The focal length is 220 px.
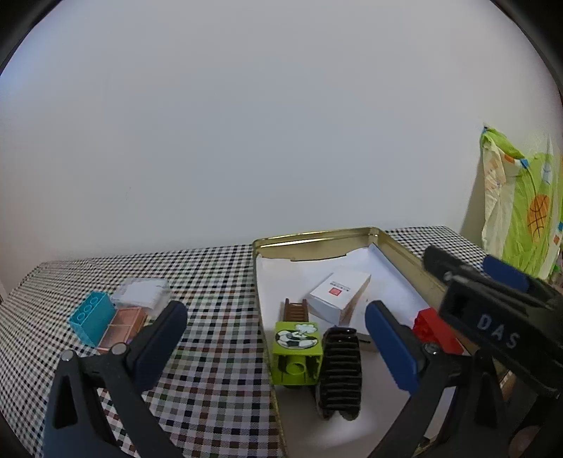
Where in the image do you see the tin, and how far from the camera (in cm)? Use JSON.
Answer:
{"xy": [313, 240], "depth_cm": 31.8}

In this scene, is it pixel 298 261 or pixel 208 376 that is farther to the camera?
pixel 298 261

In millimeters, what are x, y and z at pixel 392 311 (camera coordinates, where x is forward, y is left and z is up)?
(214, -133, -83)

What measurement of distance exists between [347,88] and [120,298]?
490mm

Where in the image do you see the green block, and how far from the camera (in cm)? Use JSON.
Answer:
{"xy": [297, 356], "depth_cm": 12.5}

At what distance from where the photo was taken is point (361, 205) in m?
0.40

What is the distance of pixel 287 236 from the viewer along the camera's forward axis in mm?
308

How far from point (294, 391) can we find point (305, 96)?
1.308 feet

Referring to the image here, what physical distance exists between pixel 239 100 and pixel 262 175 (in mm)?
138

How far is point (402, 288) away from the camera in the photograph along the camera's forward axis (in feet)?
0.81

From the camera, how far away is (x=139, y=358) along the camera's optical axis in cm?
5.7

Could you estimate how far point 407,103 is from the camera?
30.9cm

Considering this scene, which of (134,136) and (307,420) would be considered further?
(134,136)

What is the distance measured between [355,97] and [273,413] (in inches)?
17.78

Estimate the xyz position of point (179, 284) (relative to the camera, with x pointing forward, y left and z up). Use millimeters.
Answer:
(296, 145, -66)

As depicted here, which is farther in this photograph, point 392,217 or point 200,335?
point 392,217

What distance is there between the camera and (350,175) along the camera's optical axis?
1.225ft

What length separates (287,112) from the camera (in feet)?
1.03

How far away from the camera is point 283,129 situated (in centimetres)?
32.8
